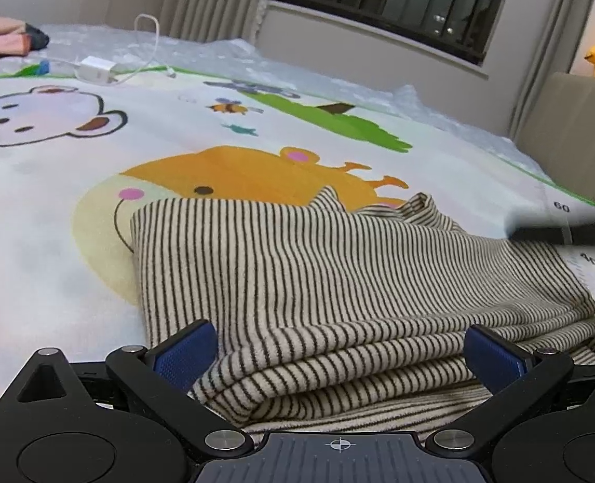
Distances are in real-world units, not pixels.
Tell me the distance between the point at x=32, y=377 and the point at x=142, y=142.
approx. 285 millimeters
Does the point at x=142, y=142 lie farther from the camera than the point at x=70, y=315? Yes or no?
yes
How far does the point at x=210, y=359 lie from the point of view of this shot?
approx. 126 millimeters
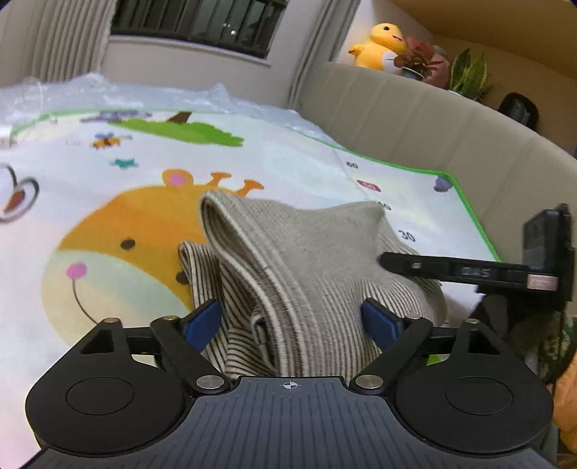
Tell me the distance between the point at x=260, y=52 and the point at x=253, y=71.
approx. 181 millimeters
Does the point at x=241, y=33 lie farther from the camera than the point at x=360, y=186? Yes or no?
yes
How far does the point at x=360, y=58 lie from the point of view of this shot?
approx. 1038 millimeters
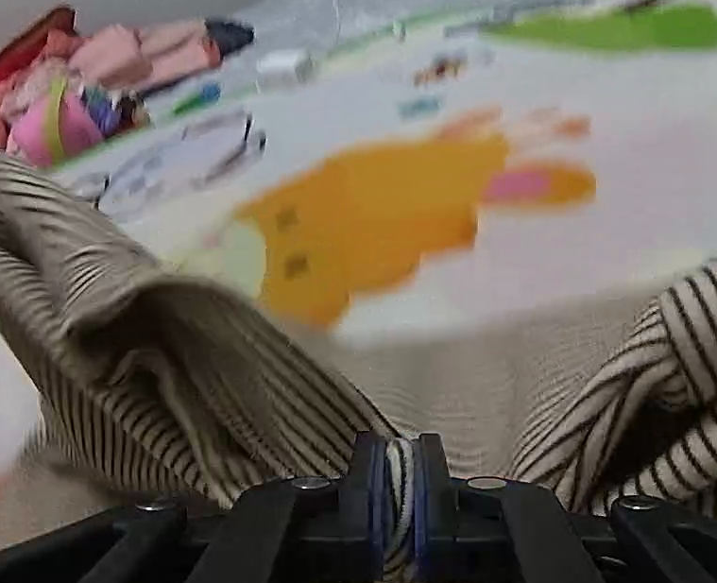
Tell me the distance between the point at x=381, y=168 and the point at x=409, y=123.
approx. 92 millimeters
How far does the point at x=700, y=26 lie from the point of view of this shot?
approx. 510 millimeters
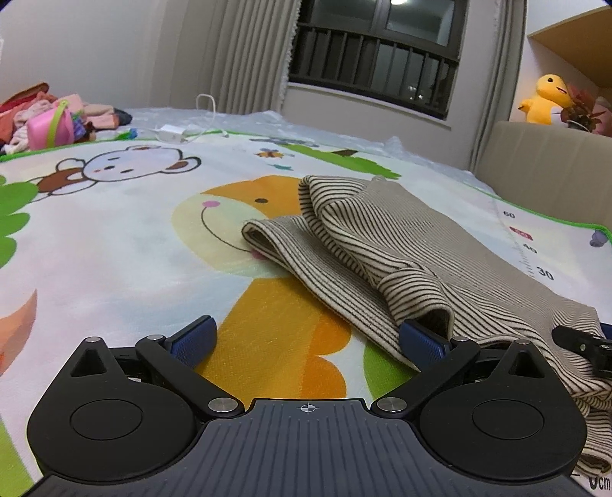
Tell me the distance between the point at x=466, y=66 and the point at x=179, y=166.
approx. 2167 millimeters
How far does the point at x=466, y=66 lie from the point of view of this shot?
approx. 1521 millimeters
